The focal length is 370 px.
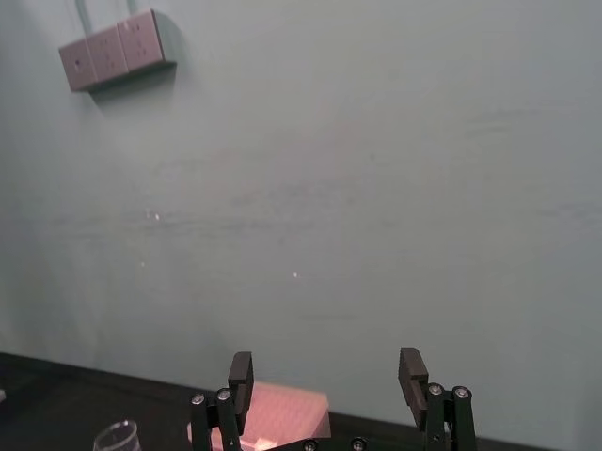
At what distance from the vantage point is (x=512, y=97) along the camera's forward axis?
50.3cm

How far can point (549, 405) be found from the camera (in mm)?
591

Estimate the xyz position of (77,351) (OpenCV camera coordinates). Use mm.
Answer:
(-680, 361, 1099)

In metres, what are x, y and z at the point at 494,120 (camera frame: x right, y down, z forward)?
(0.267, -0.156, 0.518)

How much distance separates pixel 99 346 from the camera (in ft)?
3.420

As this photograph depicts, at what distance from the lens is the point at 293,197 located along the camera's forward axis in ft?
2.204

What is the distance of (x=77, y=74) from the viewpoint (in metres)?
0.741

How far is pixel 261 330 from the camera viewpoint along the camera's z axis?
0.786 metres

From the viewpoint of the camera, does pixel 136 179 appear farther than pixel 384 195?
Yes

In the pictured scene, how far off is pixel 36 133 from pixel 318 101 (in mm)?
741

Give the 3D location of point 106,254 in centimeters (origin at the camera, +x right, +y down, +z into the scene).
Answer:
(-49.3, 5.7, 91.8)

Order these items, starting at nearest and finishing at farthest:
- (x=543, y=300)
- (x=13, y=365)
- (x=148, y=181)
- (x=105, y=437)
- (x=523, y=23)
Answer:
1. (x=105, y=437)
2. (x=523, y=23)
3. (x=543, y=300)
4. (x=13, y=365)
5. (x=148, y=181)

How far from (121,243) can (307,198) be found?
0.504 meters

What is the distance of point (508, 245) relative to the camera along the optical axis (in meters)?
0.553

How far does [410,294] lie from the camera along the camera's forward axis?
63.4cm

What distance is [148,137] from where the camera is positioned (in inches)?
30.10

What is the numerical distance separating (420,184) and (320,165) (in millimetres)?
170

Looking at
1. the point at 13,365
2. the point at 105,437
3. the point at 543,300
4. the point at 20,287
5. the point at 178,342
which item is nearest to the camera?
the point at 105,437

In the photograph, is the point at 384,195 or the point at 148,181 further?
the point at 148,181

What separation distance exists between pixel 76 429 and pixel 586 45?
0.794 meters

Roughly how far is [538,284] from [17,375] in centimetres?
84.3

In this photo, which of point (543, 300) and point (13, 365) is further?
point (13, 365)

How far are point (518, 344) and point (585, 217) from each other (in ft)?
0.721
